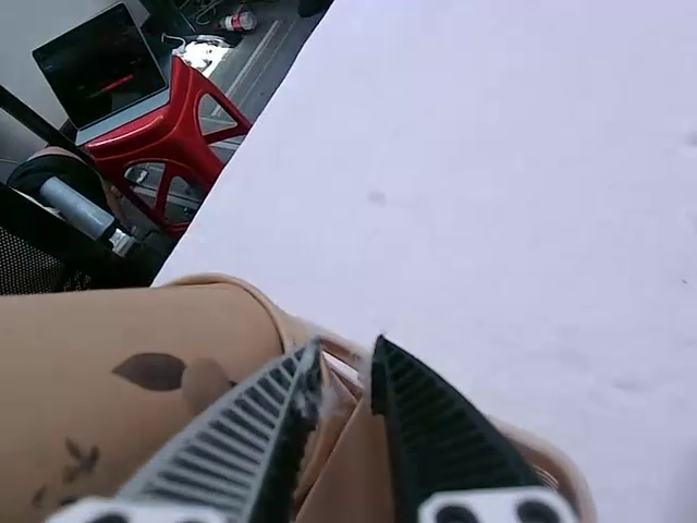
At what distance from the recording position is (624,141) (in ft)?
0.978

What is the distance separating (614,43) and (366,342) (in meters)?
0.249

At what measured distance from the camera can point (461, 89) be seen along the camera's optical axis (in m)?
0.341

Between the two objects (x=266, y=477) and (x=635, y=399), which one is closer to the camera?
(x=266, y=477)

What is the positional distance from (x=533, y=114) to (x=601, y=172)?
0.057 meters

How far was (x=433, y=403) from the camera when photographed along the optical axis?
106 millimetres

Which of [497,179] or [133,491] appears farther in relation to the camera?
[497,179]

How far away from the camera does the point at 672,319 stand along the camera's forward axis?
0.839ft

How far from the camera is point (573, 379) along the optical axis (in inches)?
10.18

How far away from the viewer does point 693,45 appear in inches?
12.00

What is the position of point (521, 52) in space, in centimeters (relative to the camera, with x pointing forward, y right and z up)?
(33.8, 12.4, 13.9)

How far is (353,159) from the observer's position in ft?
1.132

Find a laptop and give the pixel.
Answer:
(97, 65)

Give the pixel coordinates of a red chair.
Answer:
[179,131]

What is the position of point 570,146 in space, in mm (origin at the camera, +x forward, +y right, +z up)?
(305, 142, 68)

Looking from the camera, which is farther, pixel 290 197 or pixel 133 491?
pixel 290 197

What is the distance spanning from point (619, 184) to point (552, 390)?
127 mm

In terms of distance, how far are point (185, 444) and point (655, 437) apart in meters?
0.238

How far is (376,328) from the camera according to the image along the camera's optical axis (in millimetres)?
294
